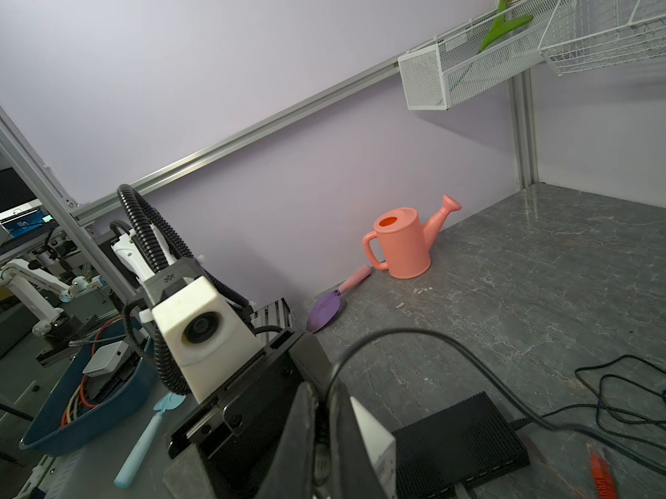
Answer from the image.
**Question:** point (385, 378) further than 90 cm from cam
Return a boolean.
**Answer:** false

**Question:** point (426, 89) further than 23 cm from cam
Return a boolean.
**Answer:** true

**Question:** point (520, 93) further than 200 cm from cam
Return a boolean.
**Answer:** false

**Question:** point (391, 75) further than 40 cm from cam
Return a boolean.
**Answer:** true

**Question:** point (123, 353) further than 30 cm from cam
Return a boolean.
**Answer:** true

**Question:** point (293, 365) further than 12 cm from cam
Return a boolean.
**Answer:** true

